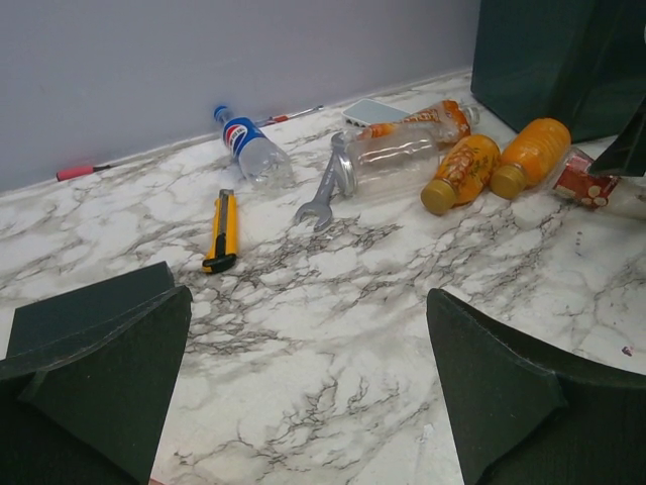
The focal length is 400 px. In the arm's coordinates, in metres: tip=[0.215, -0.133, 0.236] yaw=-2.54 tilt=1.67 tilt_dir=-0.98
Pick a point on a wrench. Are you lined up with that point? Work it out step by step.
Wrench: pixel (319, 206)
Going straight down, the gripper lands at: (337, 476)
Error right in the picture ≈ -0.016 m
Error up in the picture ≈ 0.316 m
Picture right, in the arm's axes = (cos(yaw), sin(yaw)) = (cos(-2.54), sin(-2.54)) = (-0.824, -0.566)
Picture up, in the arm's axes = (-sin(yaw), cos(yaw)) = (0.566, -0.824)
Move = error right × picture right + error up × picture up = -0.016 × (-0.824, -0.566) + 0.316 × (0.566, -0.824) = (0.192, -0.251) m
Target = tip + move = (0.215, -0.133) + (0.192, -0.251) = (0.407, -0.384) m
Distance to move = √(0.192² + (-0.251)²) = 0.316 m
Lined up (within 0.02 m)? 0.316 ≥ 0.02, so no
